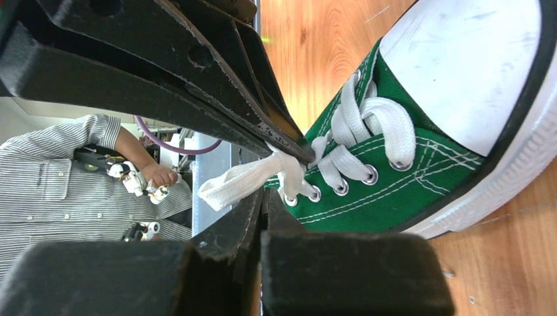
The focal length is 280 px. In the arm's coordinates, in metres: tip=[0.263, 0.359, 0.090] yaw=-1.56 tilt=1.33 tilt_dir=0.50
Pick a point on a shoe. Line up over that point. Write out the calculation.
Shoe: at (432, 133)
Spot straight below the gripper: (296, 191)
Offset right in the picture: about 0.071 m
Offset up in the picture: about 0.019 m
Picture right, in the arm's axes = (cos(yaw), sin(yaw)) = (cos(-1.56), sin(-1.56)) = (0.011, -1.000)
Picture up, in the arm's axes = (-sin(yaw), cos(yaw)) = (1.000, 0.011)
Move = offset right * picture right + offset up * picture up = 0.071 * (0.011, -1.000) + 0.019 * (1.000, 0.011) = (0.020, -0.071) m
New position = tip + move = (0.263, 0.359) + (0.020, -0.071) = (0.283, 0.288) m
Distance to move = sqrt(0.020^2 + (-0.071)^2) = 0.074 m
Lined up before moving (within 0.02 m)? 0.074 >= 0.02, so no
